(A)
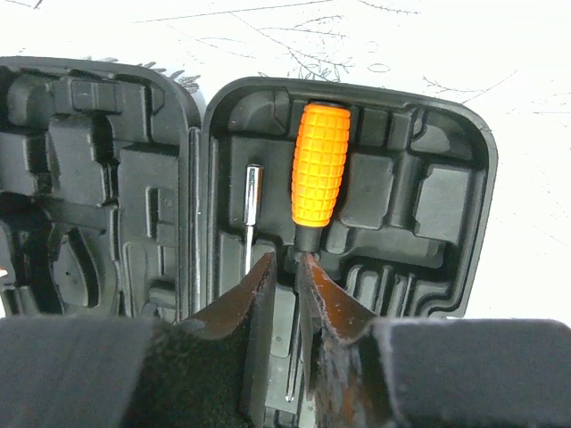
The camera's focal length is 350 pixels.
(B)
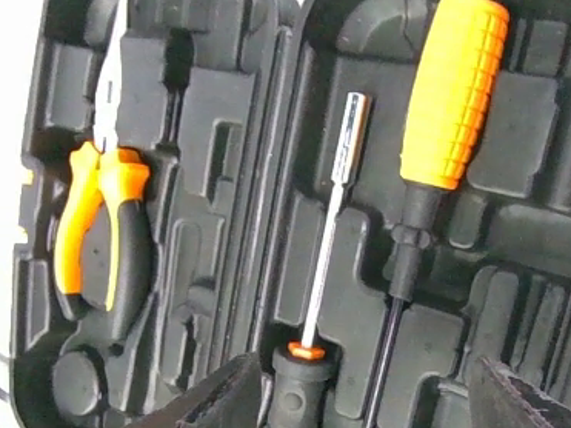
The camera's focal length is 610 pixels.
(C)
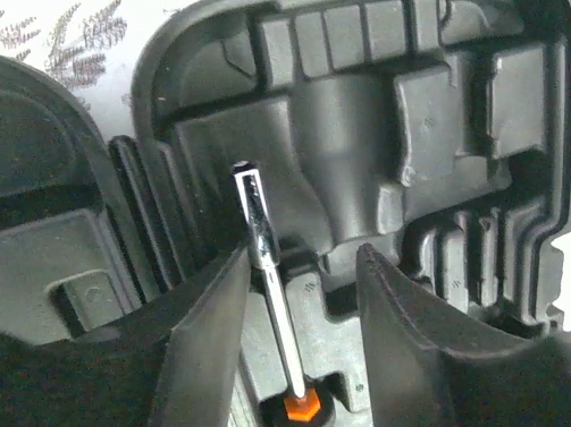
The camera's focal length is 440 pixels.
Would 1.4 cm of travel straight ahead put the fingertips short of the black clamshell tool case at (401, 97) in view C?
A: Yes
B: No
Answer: A
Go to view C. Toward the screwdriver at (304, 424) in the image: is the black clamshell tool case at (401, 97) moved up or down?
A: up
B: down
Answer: B
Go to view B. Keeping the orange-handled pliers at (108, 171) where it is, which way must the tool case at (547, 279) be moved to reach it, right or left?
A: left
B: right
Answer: A
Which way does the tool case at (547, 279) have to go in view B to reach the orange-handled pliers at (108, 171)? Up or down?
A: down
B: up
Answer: B
